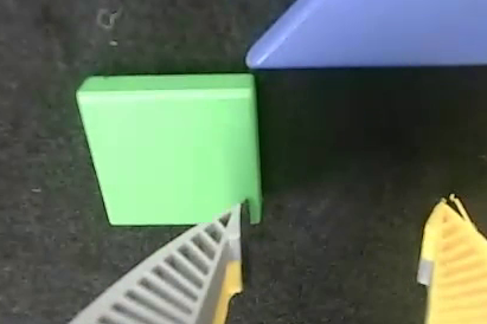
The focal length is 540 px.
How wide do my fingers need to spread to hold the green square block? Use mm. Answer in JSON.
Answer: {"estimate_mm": 35}
